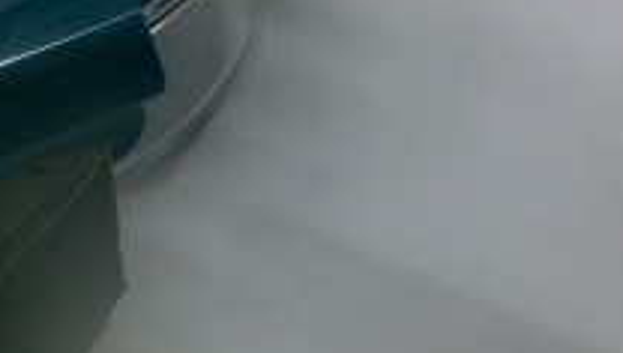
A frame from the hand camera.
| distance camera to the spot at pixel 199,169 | 16.3 cm |
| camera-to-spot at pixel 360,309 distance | 14.2 cm |
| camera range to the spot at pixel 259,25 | 18.4 cm |
